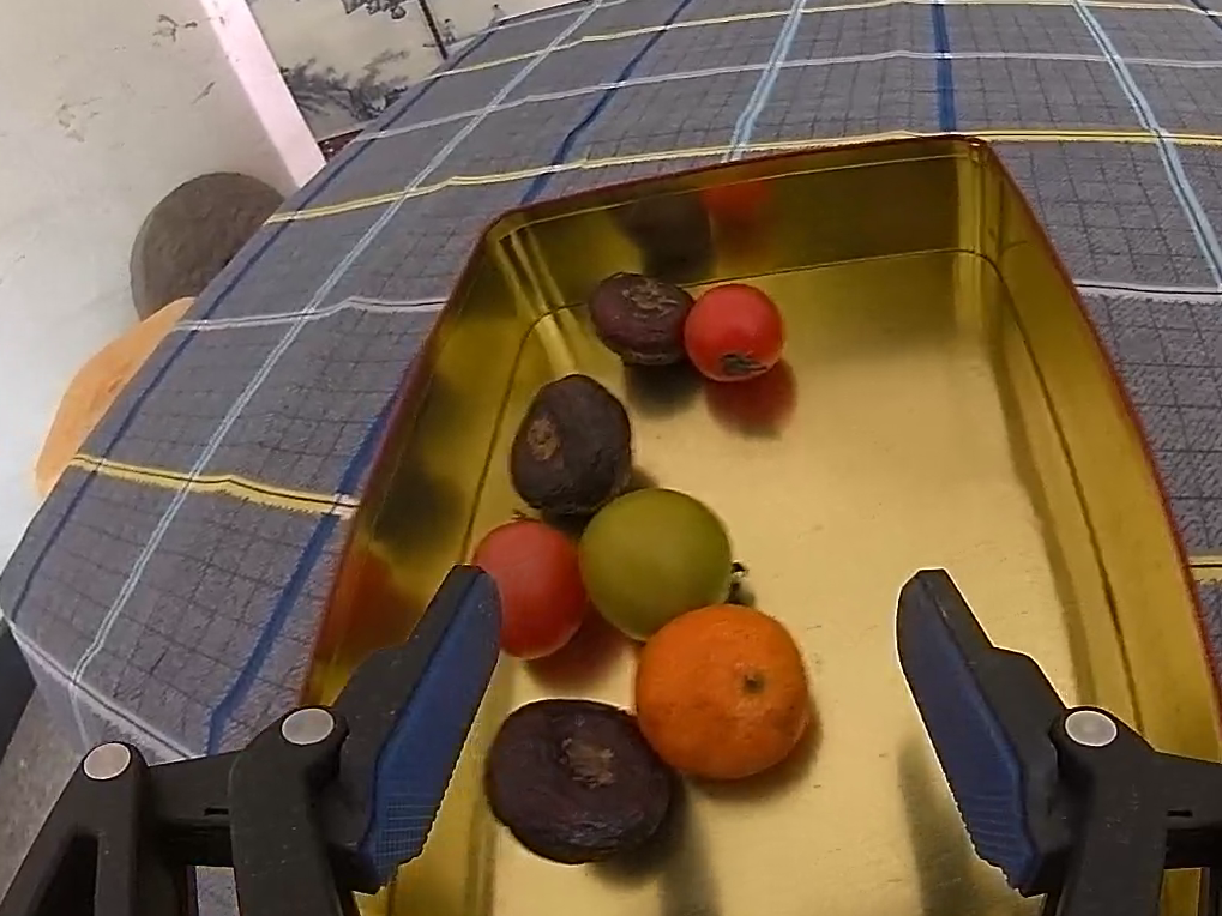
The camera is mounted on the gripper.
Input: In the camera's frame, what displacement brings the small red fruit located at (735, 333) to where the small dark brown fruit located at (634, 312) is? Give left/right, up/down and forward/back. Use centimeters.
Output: left by 3.1 centimeters; up by 0.8 centimeters; forward by 1.7 centimeters
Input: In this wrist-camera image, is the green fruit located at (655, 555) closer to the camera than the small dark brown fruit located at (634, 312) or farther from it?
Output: closer
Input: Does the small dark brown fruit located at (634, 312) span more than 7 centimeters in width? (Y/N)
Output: N
